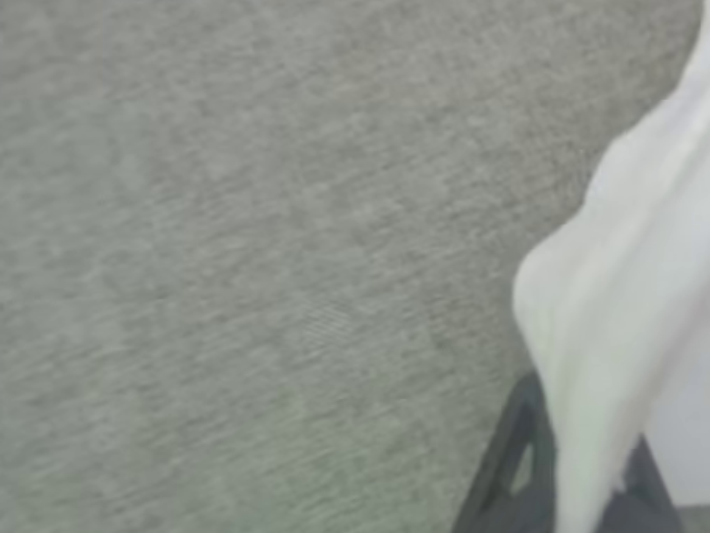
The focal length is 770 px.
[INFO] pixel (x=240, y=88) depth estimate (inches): 5.4
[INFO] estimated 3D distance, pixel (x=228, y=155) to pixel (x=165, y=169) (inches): 0.4
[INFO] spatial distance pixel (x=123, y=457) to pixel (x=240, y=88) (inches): 2.4
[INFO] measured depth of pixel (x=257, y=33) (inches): 5.4
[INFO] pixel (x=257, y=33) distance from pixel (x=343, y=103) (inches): 0.7
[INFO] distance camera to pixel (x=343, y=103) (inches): 5.2
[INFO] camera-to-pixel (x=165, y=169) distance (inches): 5.4
